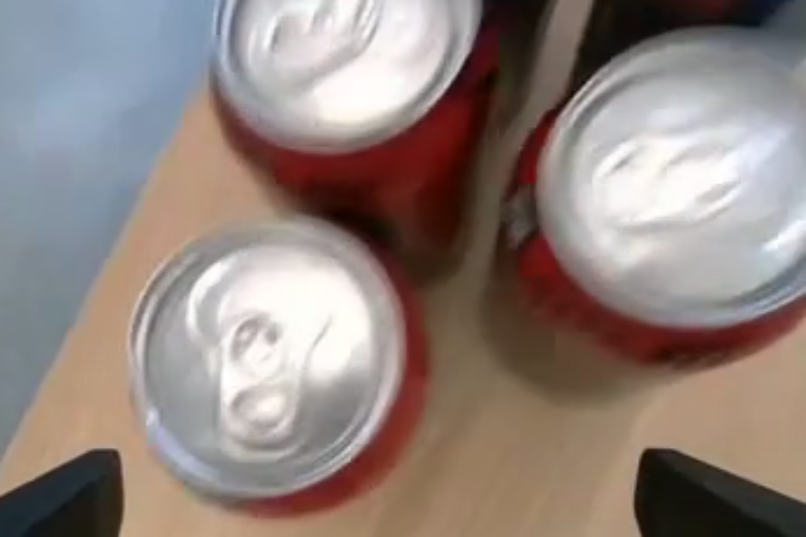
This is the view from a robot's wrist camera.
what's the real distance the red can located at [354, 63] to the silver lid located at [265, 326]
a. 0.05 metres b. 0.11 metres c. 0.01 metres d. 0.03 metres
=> a.
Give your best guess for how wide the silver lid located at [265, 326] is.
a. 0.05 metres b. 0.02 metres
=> a.
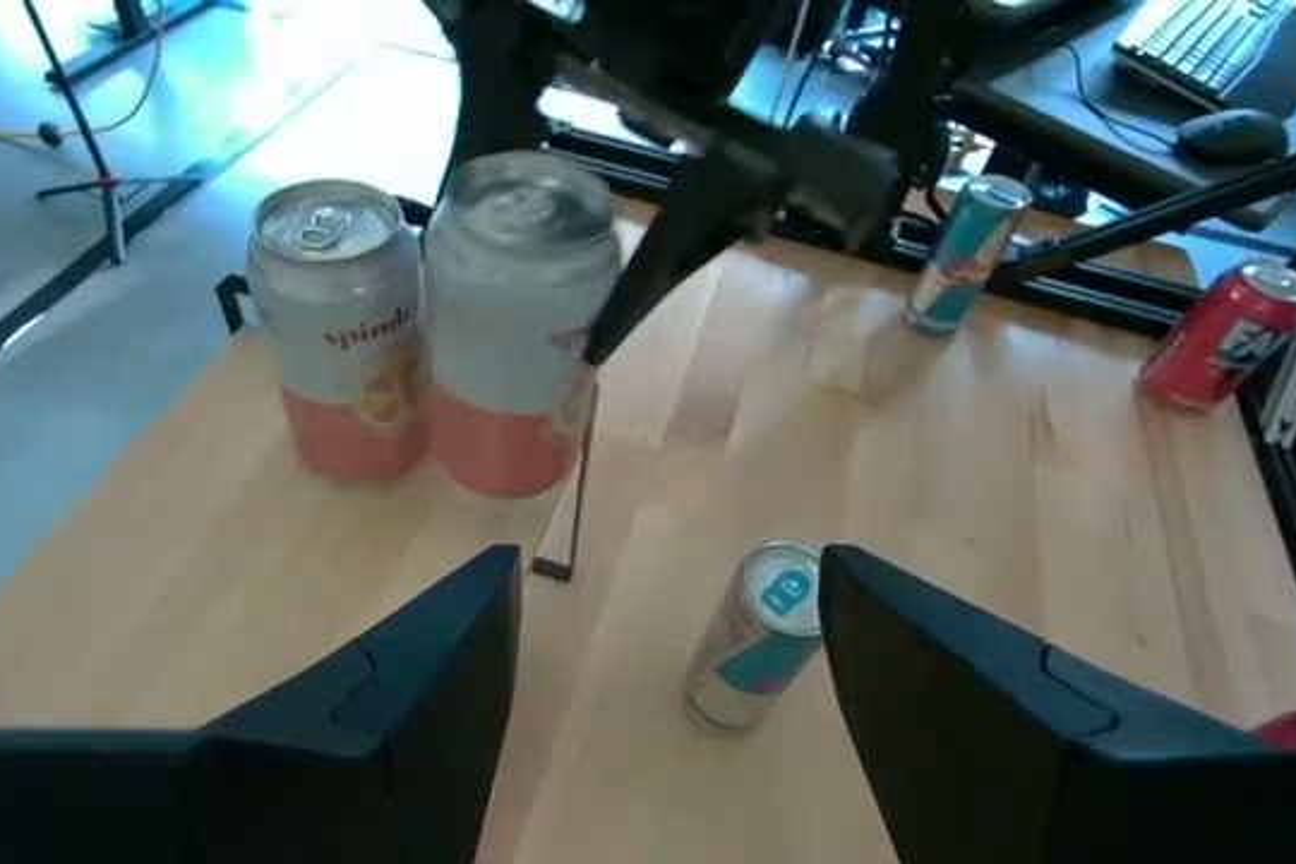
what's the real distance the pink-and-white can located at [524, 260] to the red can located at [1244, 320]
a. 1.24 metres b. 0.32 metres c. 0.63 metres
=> c.
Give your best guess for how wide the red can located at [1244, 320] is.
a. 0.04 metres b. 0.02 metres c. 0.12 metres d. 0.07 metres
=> d.
